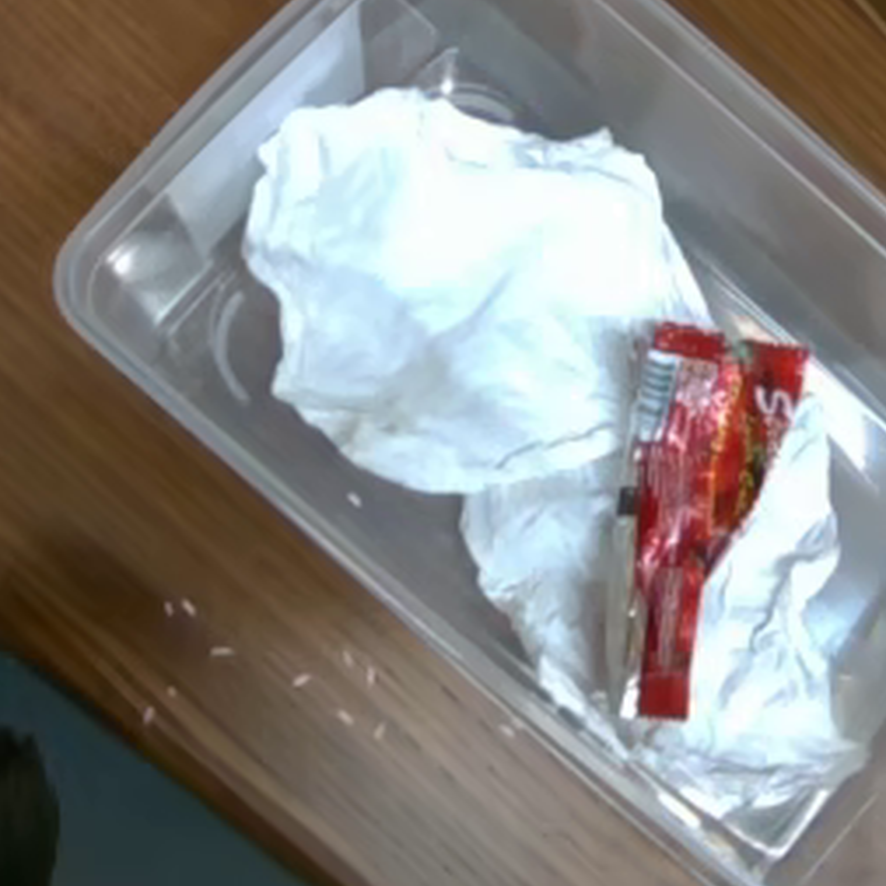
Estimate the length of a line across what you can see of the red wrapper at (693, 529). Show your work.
True size ~ 13.2 cm
Edge pixels: (660, 715), (728, 339)
Size in pixels = sqrt((728 - 660)**2 + (715 - 339)**2) = 382 px
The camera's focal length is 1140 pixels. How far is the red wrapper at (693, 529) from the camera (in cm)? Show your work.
Depth = focal length * true size / size in pixels = 1140 * 13.2 / 382 = 39.4 cm
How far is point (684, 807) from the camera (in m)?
0.408
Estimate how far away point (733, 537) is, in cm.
39.5
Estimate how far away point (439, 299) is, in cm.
40.2
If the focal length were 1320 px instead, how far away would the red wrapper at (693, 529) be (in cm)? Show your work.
Depth = focal length * true size / size in pixels = 1320 * 13.2 / 382 = 45.6 cm
